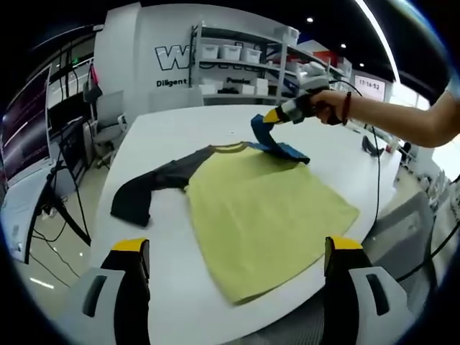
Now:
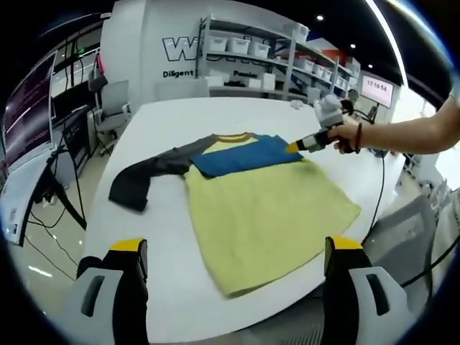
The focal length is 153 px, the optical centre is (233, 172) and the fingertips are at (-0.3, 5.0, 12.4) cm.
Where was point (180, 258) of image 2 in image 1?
[185, 269]
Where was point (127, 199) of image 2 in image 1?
[129, 214]
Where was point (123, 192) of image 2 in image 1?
[125, 208]
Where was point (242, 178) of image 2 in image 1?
[242, 188]
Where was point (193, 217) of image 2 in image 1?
[196, 229]
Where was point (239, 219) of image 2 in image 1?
[241, 229]
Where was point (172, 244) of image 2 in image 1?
[177, 256]
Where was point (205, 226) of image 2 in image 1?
[208, 237]
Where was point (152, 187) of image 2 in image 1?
[154, 202]
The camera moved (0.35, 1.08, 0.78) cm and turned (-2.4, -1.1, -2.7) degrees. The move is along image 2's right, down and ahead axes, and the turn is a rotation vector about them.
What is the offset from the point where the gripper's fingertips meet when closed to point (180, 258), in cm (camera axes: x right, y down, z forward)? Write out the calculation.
Same point in image 1: (185, 269)
Lens distortion: too large to triangulate
Estimated depth ≈ 18.9 cm
Right of the camera ≈ -7.7 cm
Down from the camera ≈ 12.6 cm
From the fingertips = (right, down, depth) - fingertips = (-7.7, 12.6, 18.9) - (-0.3, 5.0, 12.4) = (-7.4, 7.6, 6.5) cm
Between the fingers? no
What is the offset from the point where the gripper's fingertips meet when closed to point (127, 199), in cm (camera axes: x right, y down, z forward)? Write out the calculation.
Same point in image 1: (129, 214)
Lens distortion: too large to triangulate
Estimated depth ≈ 24.8 cm
Right of the camera ≈ -21.1 cm
Down from the camera ≈ 5.4 cm
From the fingertips = (right, down, depth) - fingertips = (-21.1, 5.4, 24.8) - (-0.3, 5.0, 12.4) = (-20.8, 0.4, 12.4) cm
Between the fingers? no
